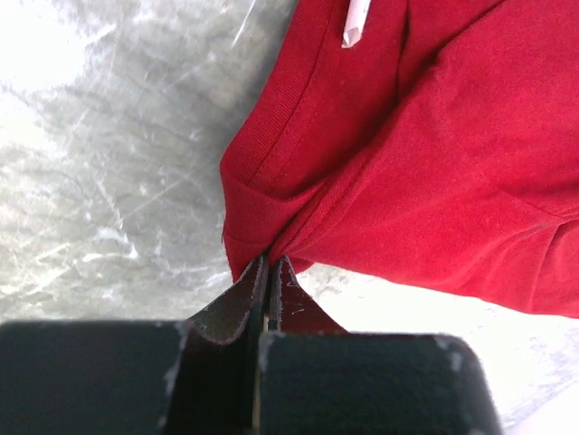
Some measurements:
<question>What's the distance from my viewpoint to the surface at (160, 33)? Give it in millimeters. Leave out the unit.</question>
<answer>128</answer>
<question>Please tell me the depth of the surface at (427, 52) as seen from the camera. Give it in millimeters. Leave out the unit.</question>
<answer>164</answer>
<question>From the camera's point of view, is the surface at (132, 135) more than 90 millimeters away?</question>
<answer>Yes.</answer>
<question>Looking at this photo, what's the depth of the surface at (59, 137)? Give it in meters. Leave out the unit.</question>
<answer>0.14</answer>
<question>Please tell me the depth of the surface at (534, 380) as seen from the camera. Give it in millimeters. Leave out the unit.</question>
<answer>557</answer>
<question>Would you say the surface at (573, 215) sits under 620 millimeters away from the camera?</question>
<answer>Yes.</answer>
